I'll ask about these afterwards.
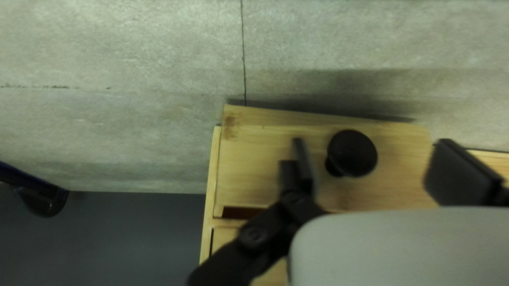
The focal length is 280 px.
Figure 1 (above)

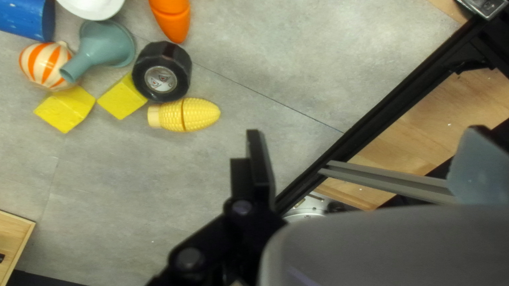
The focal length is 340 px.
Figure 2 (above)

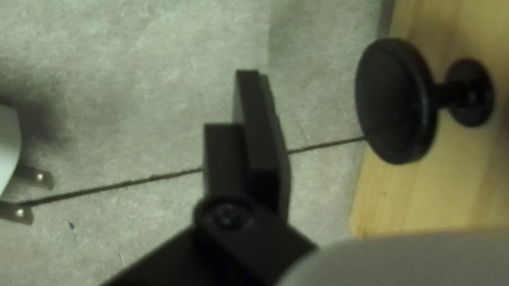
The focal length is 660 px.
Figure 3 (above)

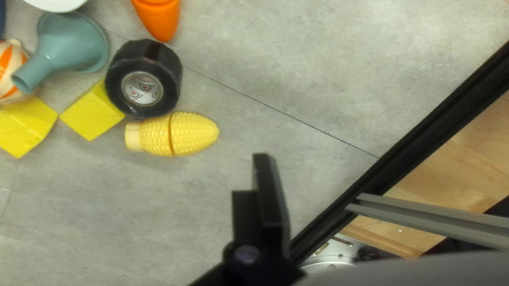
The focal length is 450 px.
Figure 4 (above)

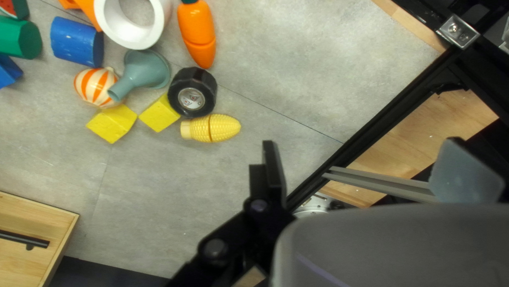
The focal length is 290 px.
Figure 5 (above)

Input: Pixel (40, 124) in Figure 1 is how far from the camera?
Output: Approximately 252 millimeters.
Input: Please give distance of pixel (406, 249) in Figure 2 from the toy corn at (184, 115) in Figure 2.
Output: It comes to 306 millimeters.
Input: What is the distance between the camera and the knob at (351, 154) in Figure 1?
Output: Looks like 170 millimeters.
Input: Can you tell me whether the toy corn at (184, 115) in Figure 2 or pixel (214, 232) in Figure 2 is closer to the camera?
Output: Pixel (214, 232) in Figure 2 is closest.
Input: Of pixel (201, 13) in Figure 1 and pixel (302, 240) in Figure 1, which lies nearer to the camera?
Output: Pixel (302, 240) in Figure 1 is nearer the lens.
